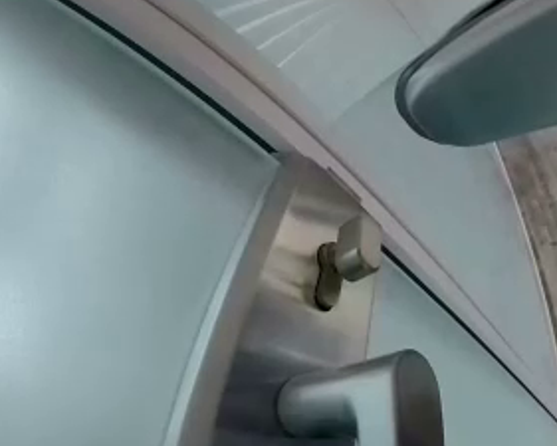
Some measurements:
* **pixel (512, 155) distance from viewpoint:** 143.3 cm
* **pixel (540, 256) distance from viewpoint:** 90.3 cm
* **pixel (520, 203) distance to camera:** 116.6 cm
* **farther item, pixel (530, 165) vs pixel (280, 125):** pixel (530, 165)
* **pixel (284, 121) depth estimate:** 19.3 cm
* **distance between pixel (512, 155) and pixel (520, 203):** 43.3 cm
